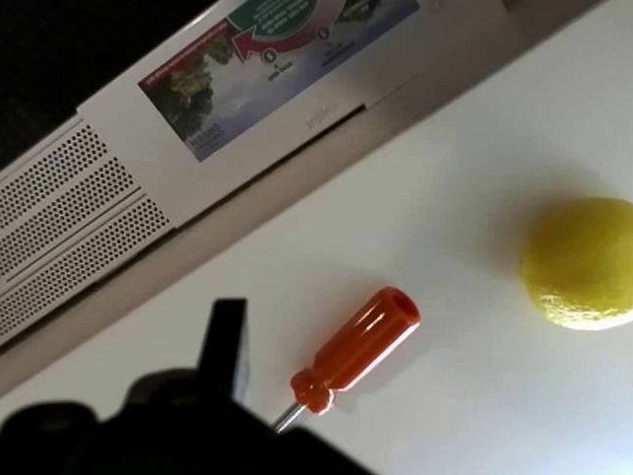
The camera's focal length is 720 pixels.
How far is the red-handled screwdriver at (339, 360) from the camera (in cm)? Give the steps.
Physical size ~ 3.0 cm
Endpoints: (324, 343), (358, 380)
Size in pixels = sqrt((358 - 324)**2 + (380 - 343)**2) = 50 px
Depth = focal length * physical size / size in pixels = 720 * 3.0 / 50 = 43.2 cm
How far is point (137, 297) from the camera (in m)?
0.457
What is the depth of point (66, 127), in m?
0.551
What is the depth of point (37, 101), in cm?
115.4
